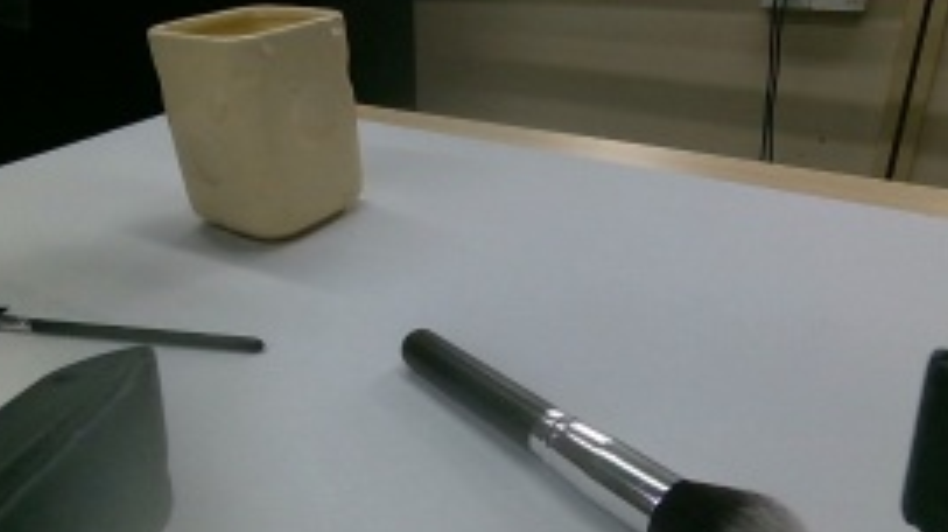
- If every pixel's x were replaced by width minus x, which side would the cup land on, left or right?
= right
- Which side edge, left or right, would the cup leave the frame through if it took the shortest horizontal path out?
= left
